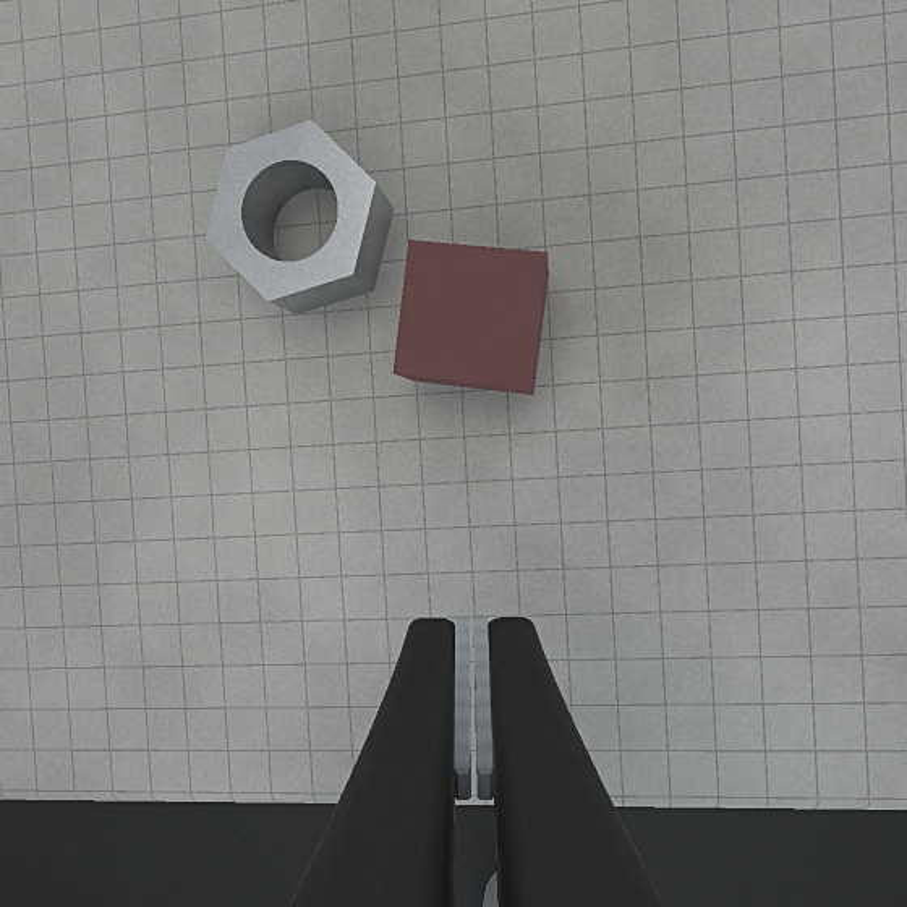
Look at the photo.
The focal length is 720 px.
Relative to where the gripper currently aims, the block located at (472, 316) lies 0.0 inches right and 0.9 inches up.
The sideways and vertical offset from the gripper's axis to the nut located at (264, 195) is 1.7 inches left and 1.5 inches up.
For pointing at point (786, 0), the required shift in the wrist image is up.
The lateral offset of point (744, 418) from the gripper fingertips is 2.3 inches right.
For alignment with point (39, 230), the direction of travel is left.
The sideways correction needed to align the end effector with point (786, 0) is 2.5 inches right.
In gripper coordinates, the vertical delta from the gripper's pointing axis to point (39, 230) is 1.1 inches up.
